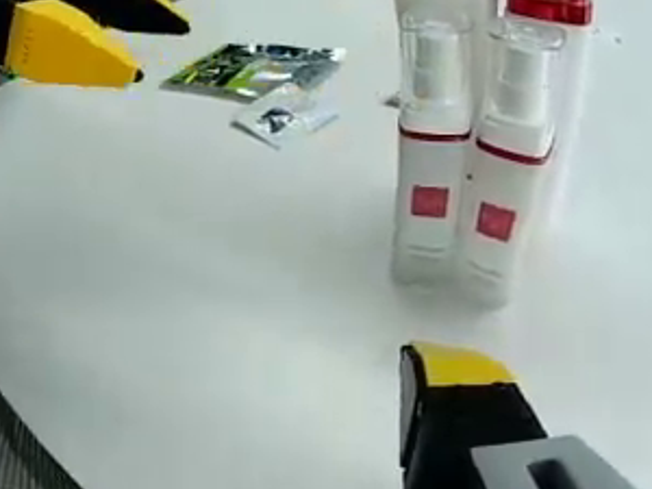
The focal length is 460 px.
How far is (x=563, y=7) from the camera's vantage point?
14.6cm

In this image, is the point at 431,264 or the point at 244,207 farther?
the point at 244,207

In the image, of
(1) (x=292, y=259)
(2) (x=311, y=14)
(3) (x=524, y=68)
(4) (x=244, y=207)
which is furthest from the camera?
(2) (x=311, y=14)

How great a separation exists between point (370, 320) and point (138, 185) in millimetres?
186

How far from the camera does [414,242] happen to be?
202 millimetres

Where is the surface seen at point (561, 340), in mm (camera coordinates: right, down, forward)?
(112, 48, 191)

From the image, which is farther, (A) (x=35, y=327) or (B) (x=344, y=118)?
(B) (x=344, y=118)

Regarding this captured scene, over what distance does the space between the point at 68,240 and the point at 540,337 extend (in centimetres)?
26.8

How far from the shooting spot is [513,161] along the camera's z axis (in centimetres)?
15.3

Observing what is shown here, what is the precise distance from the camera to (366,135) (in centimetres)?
32.3

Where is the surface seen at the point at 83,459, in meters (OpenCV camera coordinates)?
(-0.089, 0.093, 0.155)

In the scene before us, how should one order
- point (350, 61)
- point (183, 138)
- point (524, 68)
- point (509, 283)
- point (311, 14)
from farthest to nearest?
point (311, 14) > point (350, 61) > point (183, 138) > point (509, 283) > point (524, 68)

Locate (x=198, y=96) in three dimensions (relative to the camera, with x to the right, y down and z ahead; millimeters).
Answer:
(-114, -135, 392)

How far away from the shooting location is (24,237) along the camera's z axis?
0.834ft

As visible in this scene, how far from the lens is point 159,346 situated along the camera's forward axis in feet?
0.656

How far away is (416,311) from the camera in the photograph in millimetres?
212

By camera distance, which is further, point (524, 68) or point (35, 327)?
point (35, 327)

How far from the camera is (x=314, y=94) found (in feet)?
1.238

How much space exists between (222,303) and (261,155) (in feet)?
0.430

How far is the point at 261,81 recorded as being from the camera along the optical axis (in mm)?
400

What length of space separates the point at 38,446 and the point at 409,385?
6.22 inches

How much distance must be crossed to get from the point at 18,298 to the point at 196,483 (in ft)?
0.497
